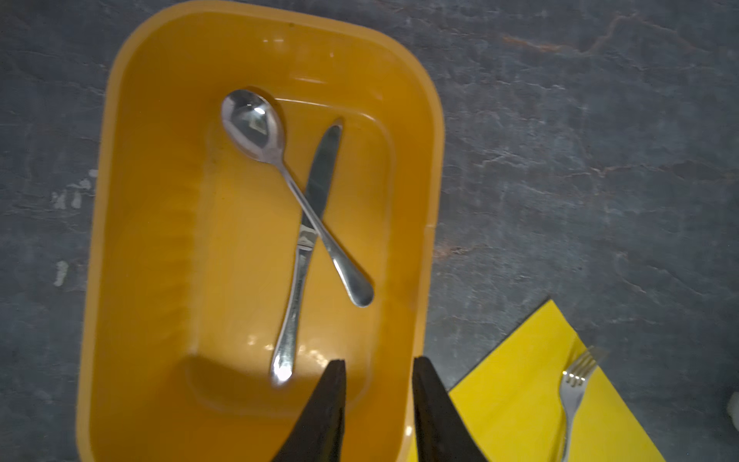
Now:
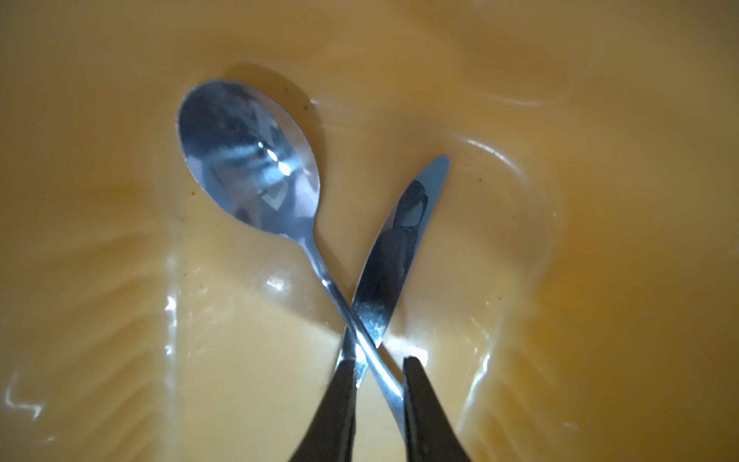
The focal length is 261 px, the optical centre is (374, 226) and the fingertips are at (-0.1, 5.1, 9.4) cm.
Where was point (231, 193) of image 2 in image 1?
[244, 140]
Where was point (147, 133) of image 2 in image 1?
[204, 116]
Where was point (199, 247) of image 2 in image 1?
[223, 176]
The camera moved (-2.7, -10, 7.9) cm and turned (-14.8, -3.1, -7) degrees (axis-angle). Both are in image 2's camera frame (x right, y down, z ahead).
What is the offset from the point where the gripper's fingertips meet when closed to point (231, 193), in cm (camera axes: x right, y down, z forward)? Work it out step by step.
Match in image 1: (244, 140)
Lens distortion: small
Corrected for the turn = (244, 140) rotated by (14.8, 3.1, 7) degrees = (262, 43)
Parallax in y = 43 - 193 = -150 px
Pixels from centre = 43 - 226 = -183 px
Depth = (focal length * move down - pixels from centre * move ahead) / parallax = (261 * (-10) - (-183) * 7.9) / (-150) = (-2610 - (-1445.7)) / (-150) = -1164.3 / (-150) = 7.8 cm
Right of the camera = (x - centre x) * depth / focal length = (231 - 374) * 7.8 / 261 = -4.3 cm
Down from the camera = (y - centre y) * depth / focal length = (193 - 226) * 7.8 / 261 = -1.0 cm
Offset = (right, down, depth) - fingertips = (-4.3, -1.0, 7.8) - (-0.1, 5.1, 9.4) = (-4.2, -6.1, -1.6) cm
Between the fingers? no
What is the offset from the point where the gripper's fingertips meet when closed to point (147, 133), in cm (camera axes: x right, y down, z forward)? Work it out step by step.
Match in image 1: (204, 116)
Lens distortion: small, but non-square pixels can throw off triangulation
Depth by eye: about 7.7 cm
Right of the camera: about -6.8 cm
Down from the camera: about -2.6 cm
Offset = (right, down, depth) - fingertips = (-6.8, -2.6, 7.7) - (-0.1, 5.1, 9.4) = (-6.7, -7.7, -1.7) cm
Between the fingers? no
